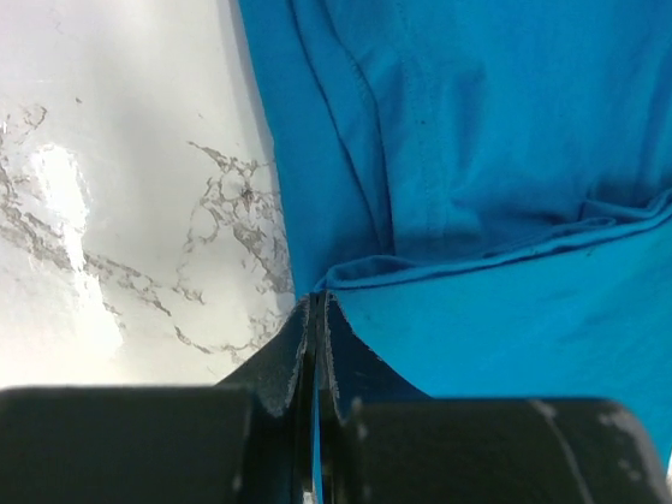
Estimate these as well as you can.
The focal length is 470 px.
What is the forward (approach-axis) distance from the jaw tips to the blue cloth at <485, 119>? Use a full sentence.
In the gripper's forward direction, the gap from the tips to the blue cloth at <485, 119> measures 5.5 centimeters.
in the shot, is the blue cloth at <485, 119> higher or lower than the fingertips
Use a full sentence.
The blue cloth at <485, 119> is higher in the shot.
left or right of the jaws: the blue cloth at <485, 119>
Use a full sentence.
In the photo, the blue cloth at <485, 119> is found to the right of the gripper.
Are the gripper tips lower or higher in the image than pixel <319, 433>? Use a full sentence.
In the image, the gripper tips appear higher than pixel <319, 433>.
